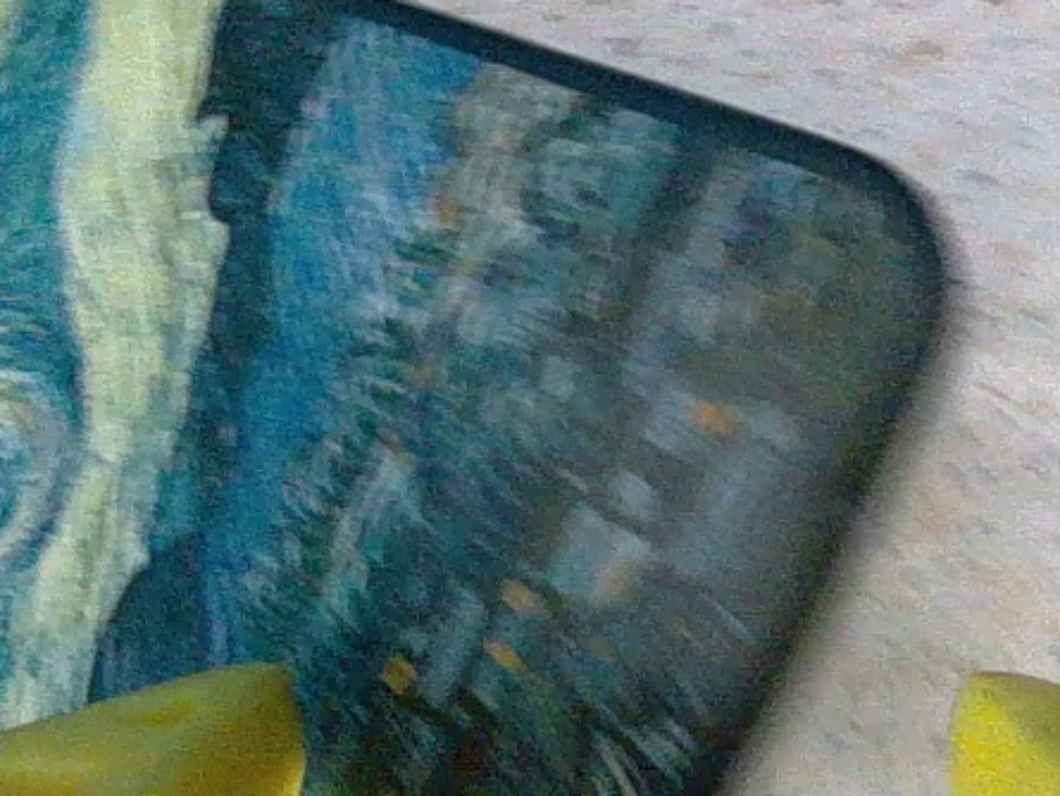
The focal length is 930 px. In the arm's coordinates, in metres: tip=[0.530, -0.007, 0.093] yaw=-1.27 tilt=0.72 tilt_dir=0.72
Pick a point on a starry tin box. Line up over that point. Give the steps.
Starry tin box: pixel (441, 403)
Where the gripper would land: (619, 721)
Offset right in the image ≈ -0.015 m
Offset up in the image ≈ 0.032 m
Image right, in the arm's axes = (cos(yaw), sin(yaw)) = (cos(-1.27), sin(-1.27)) = (0.296, -0.955)
Image up, in the arm's axes = (-sin(yaw), cos(yaw)) = (0.955, 0.296)
Move = offset right * image right + offset up * image up = -0.015 * (0.296, -0.955) + 0.032 * (0.955, 0.296) = (0.026, 0.024) m
Goal = tip + move = (0.530, -0.007) + (0.026, 0.024) = (0.556, 0.017) m
Distance to move = sqrt(0.026^2 + 0.024^2) = 0.035 m
Already lined up (within 0.02 m)? 0.035 >= 0.02, so no
